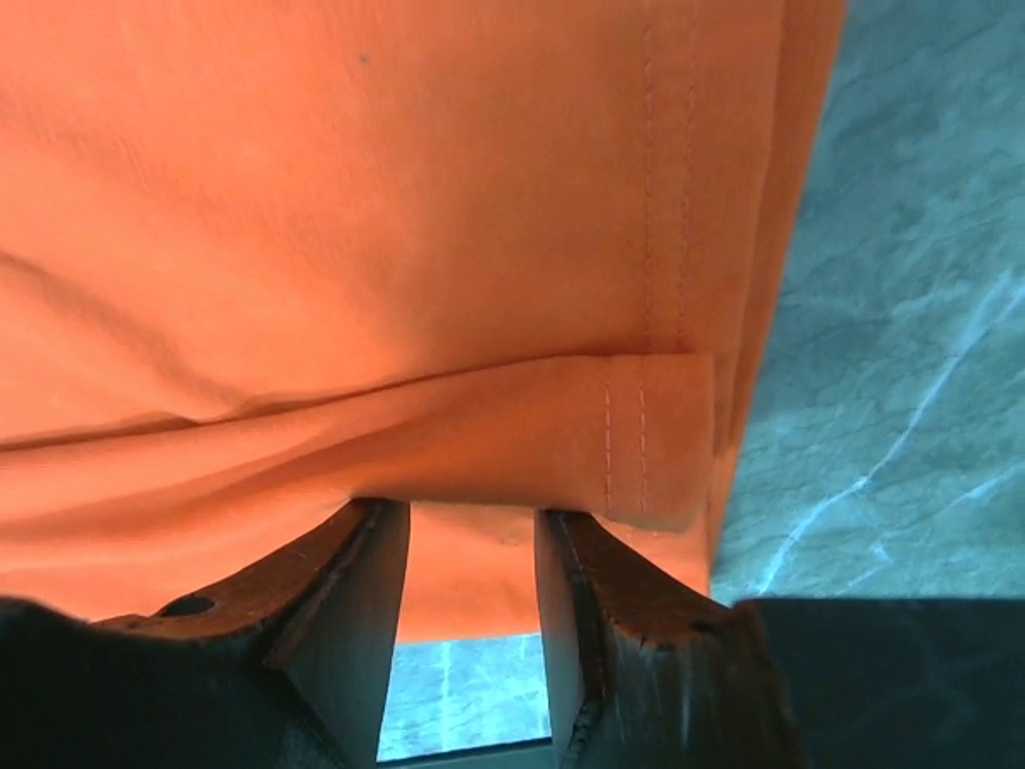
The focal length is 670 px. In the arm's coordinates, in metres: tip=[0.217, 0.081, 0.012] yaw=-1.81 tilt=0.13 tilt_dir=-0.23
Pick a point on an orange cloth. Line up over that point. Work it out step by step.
Orange cloth: at (285, 259)
Where the gripper would land: (470, 487)
Gap right in the picture ≈ -0.030 m
Gap up in the picture ≈ 0.056 m
Picture right, in the arm's axes = (cos(yaw), sin(yaw)) = (cos(-1.81), sin(-1.81)) = (-0.237, -0.972)
Picture up, in the arm's axes = (-sin(yaw), cos(yaw)) = (0.972, -0.237)
Move = gap right * picture right + gap up * picture up = -0.030 * (-0.237, -0.972) + 0.056 * (0.972, -0.237) = (0.062, 0.016) m
New position = tip + move = (0.217, 0.081) + (0.062, 0.016) = (0.279, 0.097) m
Distance to move = sqrt(0.062^2 + 0.016^2) = 0.064 m
Already lined up (within 0.02 m)? 0.064 >= 0.02, so no
